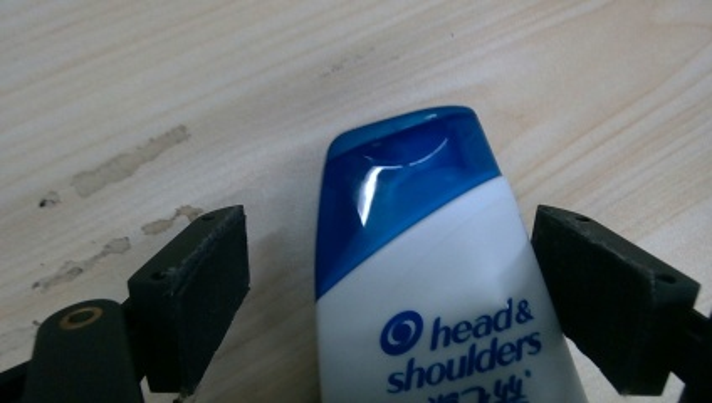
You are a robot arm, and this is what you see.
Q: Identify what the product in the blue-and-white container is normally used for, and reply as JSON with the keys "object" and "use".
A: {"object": "shampoo bottle", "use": "washing hair"}
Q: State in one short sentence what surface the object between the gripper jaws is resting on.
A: It is resting on a light wood-grain surface.
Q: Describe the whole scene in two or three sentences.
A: A white Head & Shoulders bottle with a blue cap lies on a pale wood-grain surface. Two black gripper jaws are positioned on either side of it. The surface has some worn or stained patches on the left.
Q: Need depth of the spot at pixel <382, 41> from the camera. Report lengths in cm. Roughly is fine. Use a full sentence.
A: Seen from the camera, the spot at pixel <382, 41> lies at a depth of 13 cm.
